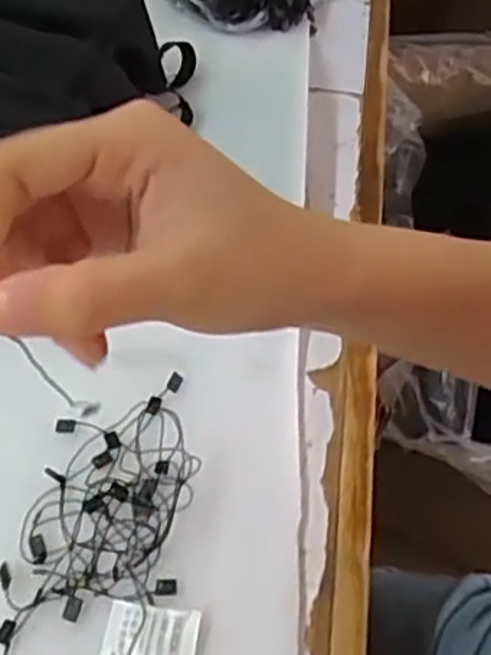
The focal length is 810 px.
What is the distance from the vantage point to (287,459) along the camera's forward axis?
1.494 ft

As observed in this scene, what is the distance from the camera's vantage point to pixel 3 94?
0.513 meters

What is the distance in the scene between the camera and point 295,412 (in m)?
0.466

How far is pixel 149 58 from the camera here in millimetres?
562

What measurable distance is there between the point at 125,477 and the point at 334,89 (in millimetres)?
364

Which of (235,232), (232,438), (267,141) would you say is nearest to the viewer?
(235,232)

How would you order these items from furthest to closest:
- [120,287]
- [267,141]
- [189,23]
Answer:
1. [189,23]
2. [267,141]
3. [120,287]

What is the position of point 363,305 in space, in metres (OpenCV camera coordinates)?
(0.040, -0.008, 0.273)

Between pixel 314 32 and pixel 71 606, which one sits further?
pixel 314 32

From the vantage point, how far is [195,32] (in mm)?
644

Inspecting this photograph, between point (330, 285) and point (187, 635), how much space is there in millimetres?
214

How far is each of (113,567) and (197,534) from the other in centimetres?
4.5

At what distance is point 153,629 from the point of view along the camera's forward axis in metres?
0.400

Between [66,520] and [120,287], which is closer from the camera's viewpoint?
[120,287]

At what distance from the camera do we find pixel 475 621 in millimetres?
477

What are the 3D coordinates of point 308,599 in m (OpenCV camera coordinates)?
(0.031, 0.131, 0.421)

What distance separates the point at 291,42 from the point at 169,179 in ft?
1.529

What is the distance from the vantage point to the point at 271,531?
43.7 cm

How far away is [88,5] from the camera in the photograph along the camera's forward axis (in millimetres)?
536

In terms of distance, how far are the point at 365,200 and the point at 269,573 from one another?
26.1cm

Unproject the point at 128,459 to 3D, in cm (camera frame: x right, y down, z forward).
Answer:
(-6.2, 6.9, 44.6)

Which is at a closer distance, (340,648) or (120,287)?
(120,287)

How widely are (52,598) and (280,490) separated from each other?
0.124m
